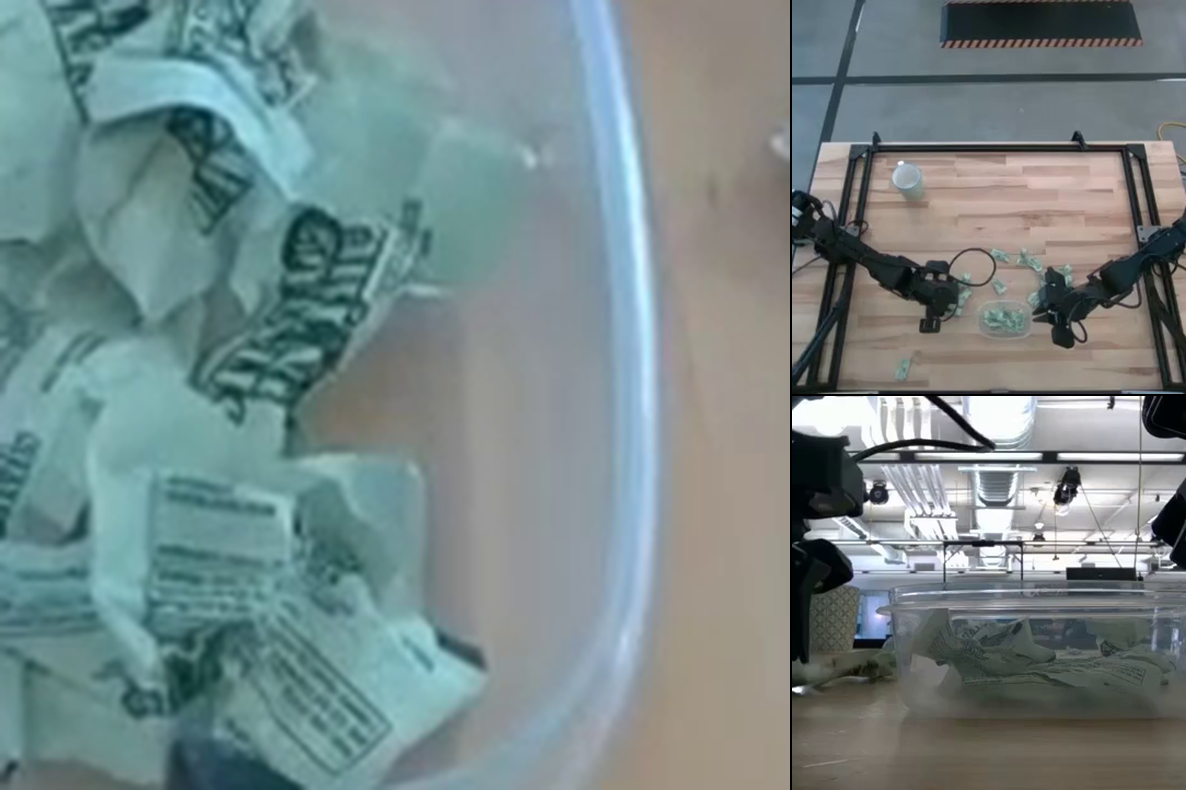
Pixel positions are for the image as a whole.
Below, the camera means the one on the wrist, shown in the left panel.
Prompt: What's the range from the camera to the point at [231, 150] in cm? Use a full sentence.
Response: From the lens, the point at [231, 150] is about 18.4 cm away.

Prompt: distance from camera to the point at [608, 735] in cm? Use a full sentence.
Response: The point at [608, 735] sits 18.0 cm from the camera.

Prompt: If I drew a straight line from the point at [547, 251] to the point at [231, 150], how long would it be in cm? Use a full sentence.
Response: The segment joining the point at [547, 251] and the point at [231, 150] has a length of 4.3 cm.

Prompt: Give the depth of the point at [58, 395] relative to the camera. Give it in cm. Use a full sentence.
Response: The point at [58, 395] appears at a camera distance of 17.5 cm.

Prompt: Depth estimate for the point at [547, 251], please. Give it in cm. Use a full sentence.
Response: The camera is separated from the point at [547, 251] by 20.7 cm.

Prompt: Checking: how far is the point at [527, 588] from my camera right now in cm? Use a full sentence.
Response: The depth of the point at [527, 588] is 18.8 cm.

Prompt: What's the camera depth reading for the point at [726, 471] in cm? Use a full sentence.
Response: The distance between the camera and the point at [726, 471] comes out to 19.4 cm.

